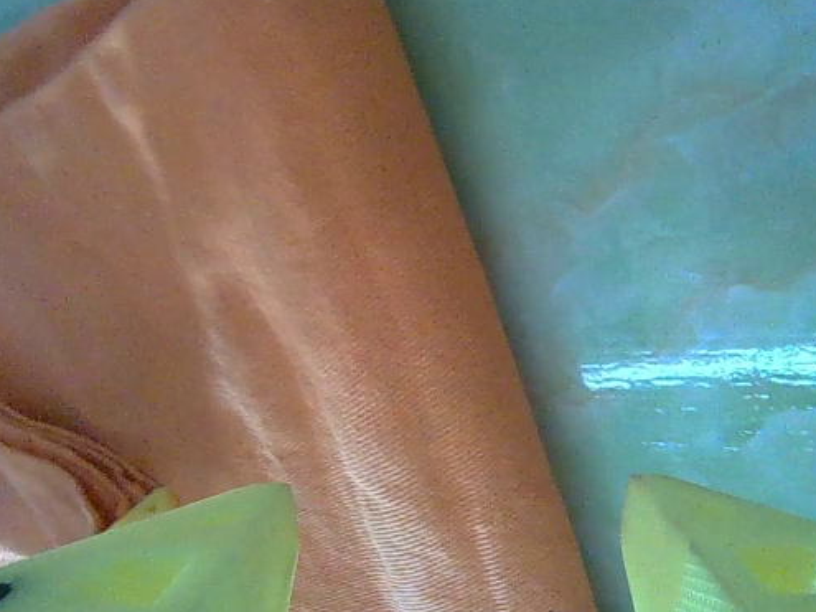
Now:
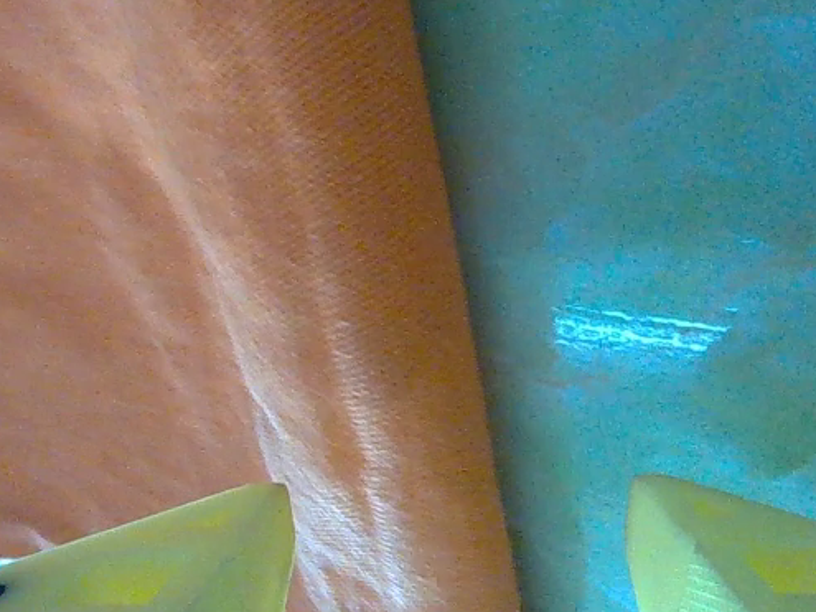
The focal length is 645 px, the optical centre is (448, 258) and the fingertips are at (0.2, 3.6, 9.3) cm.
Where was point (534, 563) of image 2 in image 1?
[596, 560]
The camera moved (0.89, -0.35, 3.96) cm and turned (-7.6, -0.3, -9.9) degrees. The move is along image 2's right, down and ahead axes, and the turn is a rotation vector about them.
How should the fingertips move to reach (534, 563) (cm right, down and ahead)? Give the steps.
Match in image 1: (596, 560)
Lens distortion: small
Corrected for the turn = (596, 560) rotated by (7.6, 0.3, 9.9) degrees = (547, 482)
Shift in y = 482 − 563 = -81 px
Pixels from centre = 482 − 258 = 224 px
Depth = (focal length × move down − pixels from centre × move ahead) / shift = (645 × (-0.35) − 224 × 3.96) / (-81) = (-225.75 − 887.04) / (-81) = -1112.79 / (-81) = 13.7 cm
Right of the camera = (x − centre x) × depth / focal length = (534 − 448) × 13.7 / 645 = 1.8 cm
Down from the camera = (y − centre y) × depth / focal length = (563 − 258) × 13.7 / 645 = 6.5 cm
Offset = (right, down, depth) − fingertips = (1.8, 6.5, 13.7) − (0.2, 3.6, 9.3) = (1.6, 2.9, 4.4) cm
Between the fingers? no
